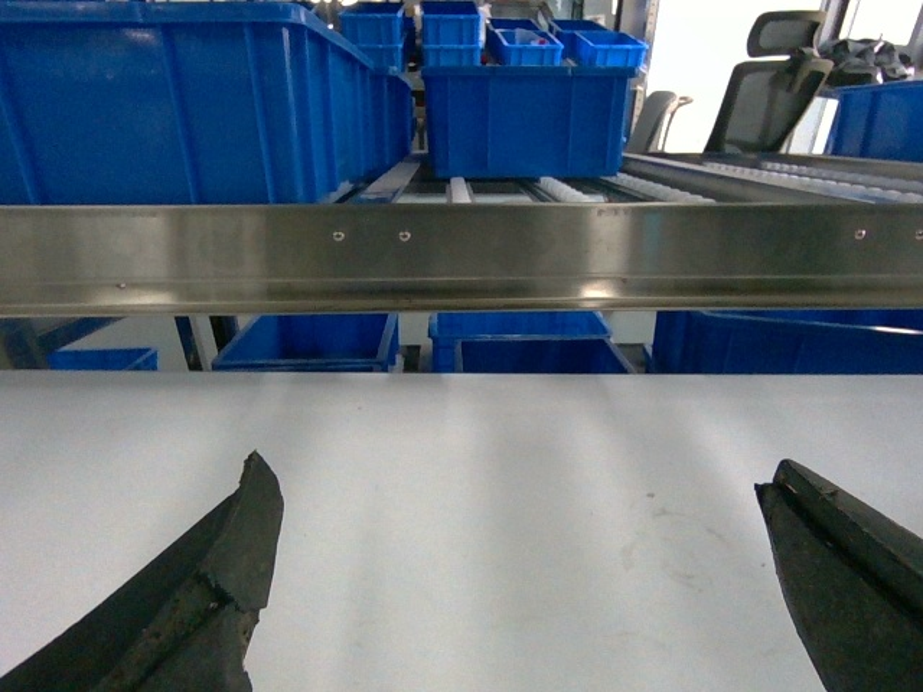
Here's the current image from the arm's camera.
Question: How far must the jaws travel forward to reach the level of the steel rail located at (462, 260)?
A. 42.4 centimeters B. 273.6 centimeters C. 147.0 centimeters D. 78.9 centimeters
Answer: A

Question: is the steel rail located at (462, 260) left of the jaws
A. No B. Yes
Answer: B

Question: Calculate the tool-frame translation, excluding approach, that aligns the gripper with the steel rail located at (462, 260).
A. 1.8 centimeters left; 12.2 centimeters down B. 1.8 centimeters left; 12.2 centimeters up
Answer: A

